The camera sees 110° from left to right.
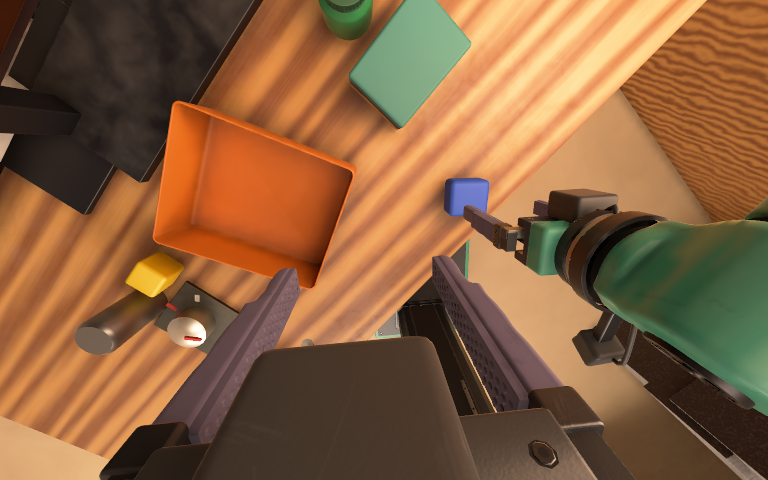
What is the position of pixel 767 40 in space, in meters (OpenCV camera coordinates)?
(0.978, -0.509, 0.699)

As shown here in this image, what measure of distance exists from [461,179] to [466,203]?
4.1 centimetres

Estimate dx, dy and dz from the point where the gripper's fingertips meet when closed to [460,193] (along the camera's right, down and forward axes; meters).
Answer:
(0.135, -0.096, 0.277)

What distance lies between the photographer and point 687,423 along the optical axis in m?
1.052

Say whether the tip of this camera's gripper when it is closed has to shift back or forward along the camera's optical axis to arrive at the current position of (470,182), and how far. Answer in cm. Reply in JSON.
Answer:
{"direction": "forward", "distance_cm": 27.4}

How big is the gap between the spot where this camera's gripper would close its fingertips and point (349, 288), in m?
0.382

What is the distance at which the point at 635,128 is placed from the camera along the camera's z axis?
119.9cm

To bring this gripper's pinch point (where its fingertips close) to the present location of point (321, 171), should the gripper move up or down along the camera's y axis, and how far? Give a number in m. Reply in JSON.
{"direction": "up", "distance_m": 0.136}

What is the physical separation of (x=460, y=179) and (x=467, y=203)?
0.136ft

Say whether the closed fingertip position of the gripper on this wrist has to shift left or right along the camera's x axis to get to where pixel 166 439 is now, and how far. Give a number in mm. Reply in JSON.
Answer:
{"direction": "left", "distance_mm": 40}

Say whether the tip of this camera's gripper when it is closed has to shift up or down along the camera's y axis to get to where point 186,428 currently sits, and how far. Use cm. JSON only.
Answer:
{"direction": "down", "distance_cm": 2.6}

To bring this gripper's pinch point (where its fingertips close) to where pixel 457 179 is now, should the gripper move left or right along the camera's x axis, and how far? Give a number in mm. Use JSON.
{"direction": "right", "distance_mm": 132}

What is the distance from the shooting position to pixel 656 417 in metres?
1.810

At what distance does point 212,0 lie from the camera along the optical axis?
365 mm

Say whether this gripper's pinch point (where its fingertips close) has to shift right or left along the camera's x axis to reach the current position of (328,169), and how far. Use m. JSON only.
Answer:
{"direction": "left", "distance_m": 0.082}

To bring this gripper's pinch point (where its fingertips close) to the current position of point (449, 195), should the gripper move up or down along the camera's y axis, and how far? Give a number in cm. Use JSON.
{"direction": "up", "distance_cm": 9.4}

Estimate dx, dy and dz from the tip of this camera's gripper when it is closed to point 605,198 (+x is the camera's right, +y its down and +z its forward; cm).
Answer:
(17.4, -5.1, 3.4)

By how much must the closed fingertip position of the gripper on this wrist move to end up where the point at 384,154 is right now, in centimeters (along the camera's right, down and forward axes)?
(1.2, -16.4, 29.3)

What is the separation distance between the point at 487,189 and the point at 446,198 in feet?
0.219

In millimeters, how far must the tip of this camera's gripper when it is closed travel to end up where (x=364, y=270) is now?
363
